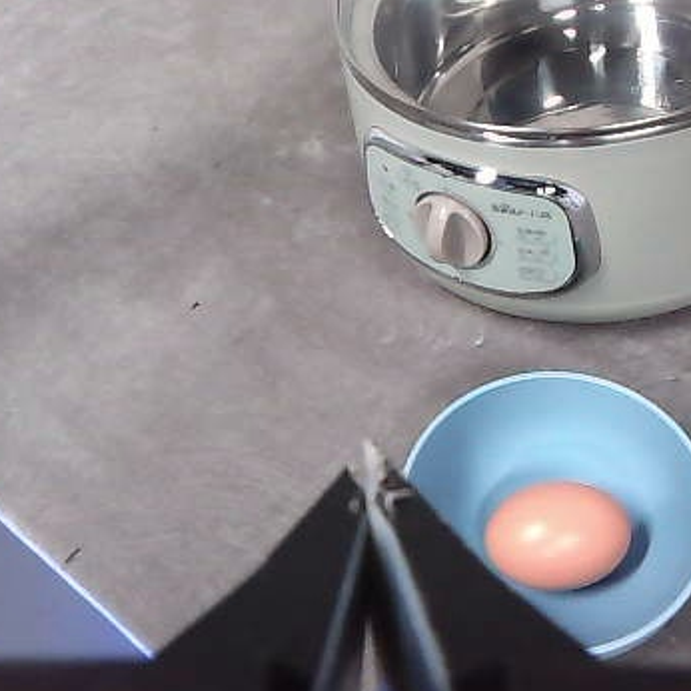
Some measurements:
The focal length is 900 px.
the egg at pixel x=556, y=534_width:
6cm.
depth reading for the bowl at pixel x=656, y=440:
37cm.
the egg at pixel x=556, y=534 to the bowl at pixel x=656, y=440 dist:
6cm.
